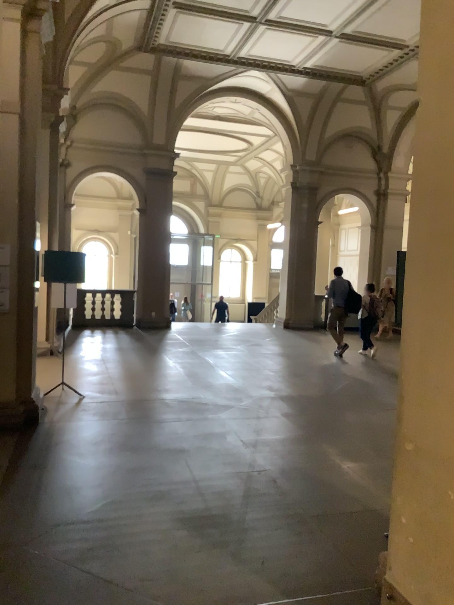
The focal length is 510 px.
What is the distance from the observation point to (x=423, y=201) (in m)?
2.27

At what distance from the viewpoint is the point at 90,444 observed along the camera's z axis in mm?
4594

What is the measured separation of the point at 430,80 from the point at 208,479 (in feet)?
10.2

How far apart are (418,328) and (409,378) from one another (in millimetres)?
236

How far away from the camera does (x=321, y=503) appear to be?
11.9 feet

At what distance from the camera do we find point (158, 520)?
10.8 ft

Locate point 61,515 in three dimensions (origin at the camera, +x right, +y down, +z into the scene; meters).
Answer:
(-1.07, 1.43, 3.31)

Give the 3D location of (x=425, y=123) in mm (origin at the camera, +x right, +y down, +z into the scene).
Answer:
(874, -758, 2217)

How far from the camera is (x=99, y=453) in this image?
4.38m

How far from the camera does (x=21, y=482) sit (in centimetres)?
374

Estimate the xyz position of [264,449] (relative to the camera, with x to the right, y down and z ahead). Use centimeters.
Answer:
(36, 141, 465)

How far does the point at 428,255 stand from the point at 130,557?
228cm

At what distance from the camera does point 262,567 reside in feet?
9.31

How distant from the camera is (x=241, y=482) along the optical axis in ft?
12.9

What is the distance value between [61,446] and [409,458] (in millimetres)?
3232

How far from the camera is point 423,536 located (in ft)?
7.09
